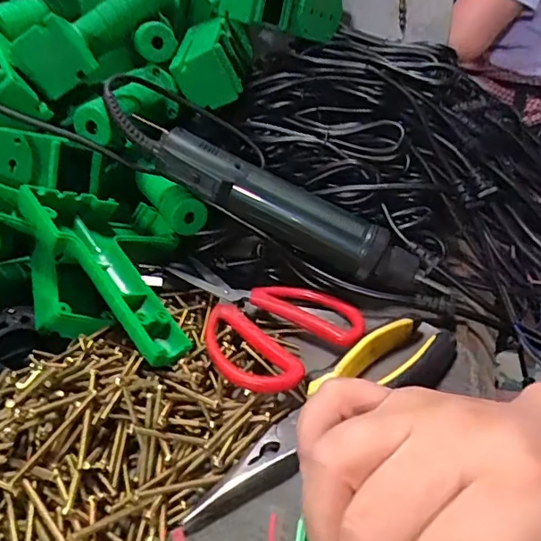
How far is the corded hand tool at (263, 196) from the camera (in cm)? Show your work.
Edge pixels: (104, 94), (416, 288)
True size across the line of sight ≈ 27.8 cm
Size in pixels = √((416 − 104)² + (288 − 94)²) = 367 px
Focal length ≈ 500 px
Depth = focal length × true size ÷ size in pixels = 500 × 27.8 ÷ 367 = 37.9 cm
